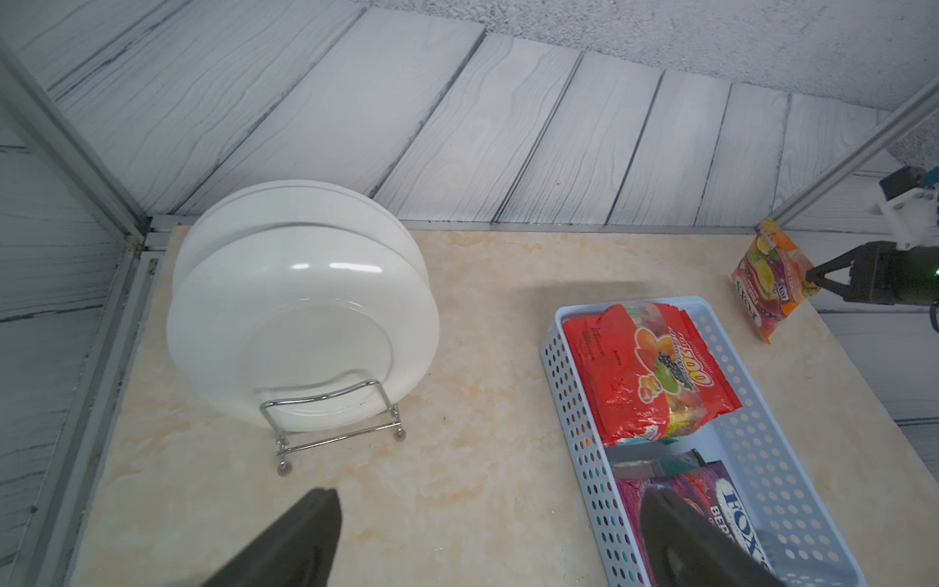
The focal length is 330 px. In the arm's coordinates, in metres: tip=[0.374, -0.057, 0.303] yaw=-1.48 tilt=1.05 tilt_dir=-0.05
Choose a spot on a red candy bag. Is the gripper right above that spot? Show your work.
Red candy bag: at (657, 388)
Going straight down, the gripper lands at: (413, 523)
Gap right in the picture ≈ 0.228 m
Gap up in the picture ≈ 0.111 m
Picture right, in the arm's axes = (cos(yaw), sin(yaw)) = (cos(-1.48), sin(-1.48)) = (0.091, -0.996)
Picture up, in the arm's axes = (-sin(yaw), cos(yaw)) = (0.996, 0.091)
Move = gap right * picture right + gap up * picture up = 0.228 * (0.091, -0.996) + 0.111 * (0.996, 0.091) = (0.131, -0.217) m
New position = tip + move = (0.374, -0.057) + (0.131, -0.217) = (0.505, -0.274) m
Distance to move = sqrt(0.131^2 + (-0.217)^2) = 0.253 m
Lined up (within 0.02 m)? 0.253 >= 0.02, so no
